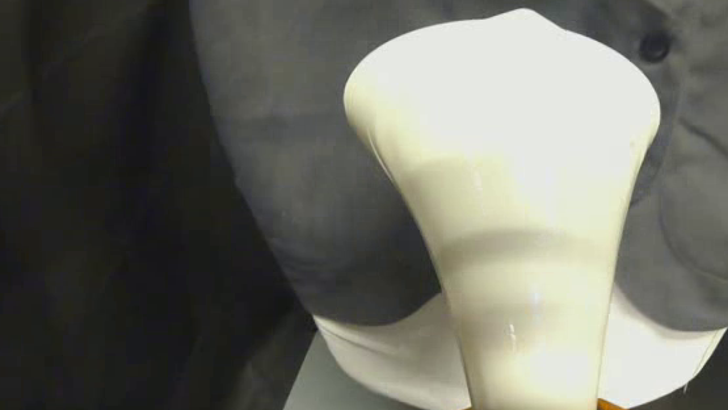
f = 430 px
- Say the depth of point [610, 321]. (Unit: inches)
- 9 in
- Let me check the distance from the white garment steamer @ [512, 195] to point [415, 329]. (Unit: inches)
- 8 in
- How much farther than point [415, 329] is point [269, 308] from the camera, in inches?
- 37 in
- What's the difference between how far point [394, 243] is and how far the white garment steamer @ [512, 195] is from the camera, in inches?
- 5 in
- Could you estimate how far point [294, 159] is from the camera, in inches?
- 9 in
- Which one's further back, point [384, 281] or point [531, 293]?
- Point [384, 281]
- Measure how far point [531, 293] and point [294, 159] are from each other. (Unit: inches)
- 6 in
